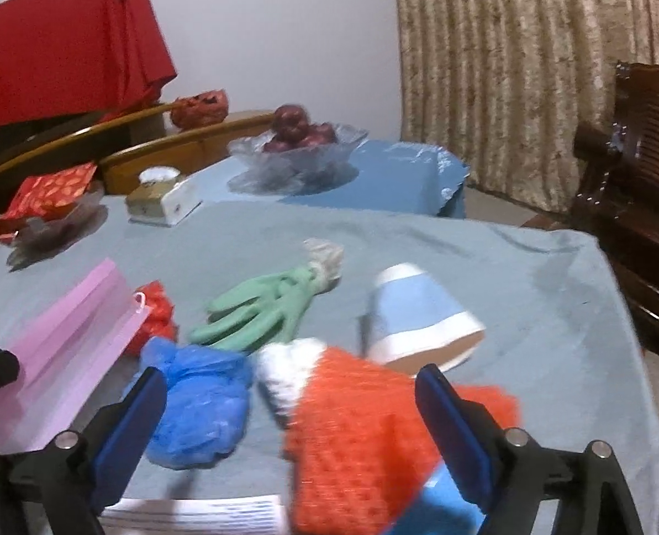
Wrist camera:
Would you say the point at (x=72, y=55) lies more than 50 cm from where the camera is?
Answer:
Yes.
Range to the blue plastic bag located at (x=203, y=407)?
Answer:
16.9 cm.
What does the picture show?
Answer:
It shows a robot gripper's view of a cloth-covered table with assorted household items in a room.
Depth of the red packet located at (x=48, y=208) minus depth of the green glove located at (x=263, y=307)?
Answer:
15.6 cm.
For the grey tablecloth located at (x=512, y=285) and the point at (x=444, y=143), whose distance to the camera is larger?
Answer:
The point at (x=444, y=143).
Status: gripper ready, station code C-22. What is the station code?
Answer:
The station code is C-22.
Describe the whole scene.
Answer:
Two dark gripper fingers reach over a table covered with a grey-blue cloth, where a green glove, a crumpled blue plastic bag, an orange knitted item and a pink bag-like item lie. Behind them are a tissue box and a glass bowl of dark red round items. A patterned curtain and a dark wooden chair are in the background.
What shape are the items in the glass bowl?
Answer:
Round
